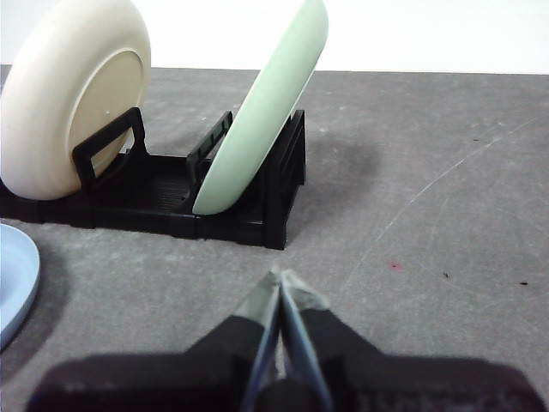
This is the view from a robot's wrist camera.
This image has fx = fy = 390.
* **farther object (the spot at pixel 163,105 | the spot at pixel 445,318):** The spot at pixel 163,105.
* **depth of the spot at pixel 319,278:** 0.30 m.
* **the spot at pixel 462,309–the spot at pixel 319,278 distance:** 0.10 m.
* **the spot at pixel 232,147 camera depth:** 0.24 m.
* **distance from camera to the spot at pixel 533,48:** 0.65 m.
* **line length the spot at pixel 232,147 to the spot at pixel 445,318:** 0.18 m.
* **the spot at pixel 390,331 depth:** 0.25 m.
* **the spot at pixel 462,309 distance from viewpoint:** 0.27 m.
